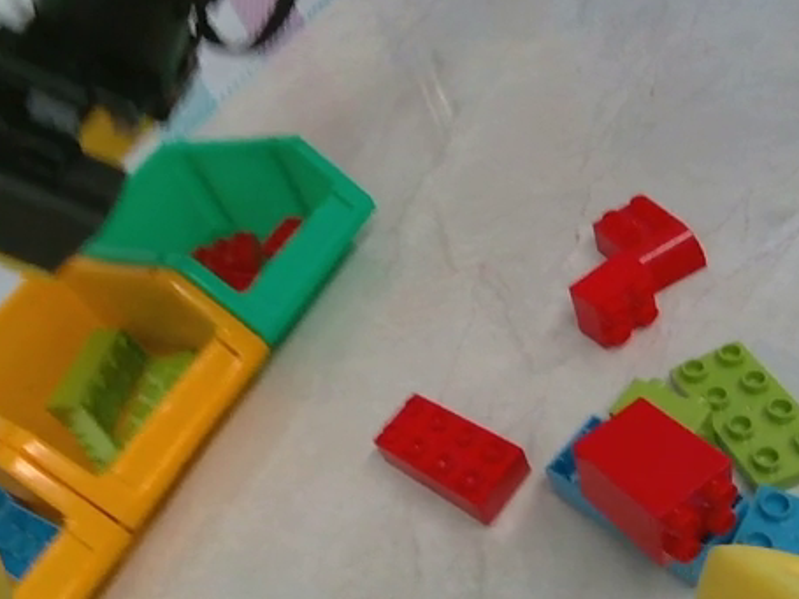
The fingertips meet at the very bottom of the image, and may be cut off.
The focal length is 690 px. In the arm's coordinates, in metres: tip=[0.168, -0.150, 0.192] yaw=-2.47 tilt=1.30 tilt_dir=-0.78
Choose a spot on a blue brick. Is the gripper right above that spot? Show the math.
Blue brick: pixel (784, 522)
Where the gripper would land: below the picture
Offset right in the picture ≈ 0.087 m
Offset up in the picture ≈ 0.076 m
Picture right, in the arm's axes = (cos(yaw), sin(yaw)) = (cos(-2.47), sin(-2.47)) = (-0.783, -0.622)
Picture up, in the arm's axes = (-sin(yaw), cos(yaw)) = (0.622, -0.783)
Move = offset right · picture right + offset up · picture up = 0.087 · (-0.783, -0.622) + 0.076 · (0.622, -0.783) = (-0.021, -0.114) m
New position = tip + move = (0.168, -0.150) + (-0.021, -0.114) = (0.147, -0.264) m
Length of the move = √((-0.021)² + (-0.114)²) = 0.116 m
Lined up (within 0.02 m)? 0.116 ≥ 0.02, so no
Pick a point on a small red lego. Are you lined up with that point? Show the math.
Small red lego: pixel (615, 295)
Where the gripper would land: below the picture
Offset right in the picture ≈ 0.067 m
Offset up in the picture ≈ 0.190 m
Picture right, in the arm's axes = (cos(yaw), sin(yaw)) = (cos(-2.47), sin(-2.47)) = (-0.783, -0.622)
Picture up, in the arm's axes = (-sin(yaw), cos(yaw)) = (0.622, -0.783)
Move = offset right · picture right + offset up · picture up = 0.067 · (-0.783, -0.622) + 0.190 · (0.622, -0.783) = (0.066, -0.190) m
New position = tip + move = (0.168, -0.150) + (0.066, -0.190) = (0.234, -0.340) m
Length of the move = √(0.066² + (-0.190)²) = 0.201 m
Lined up (within 0.02 m)? 0.201 ≥ 0.02, so no
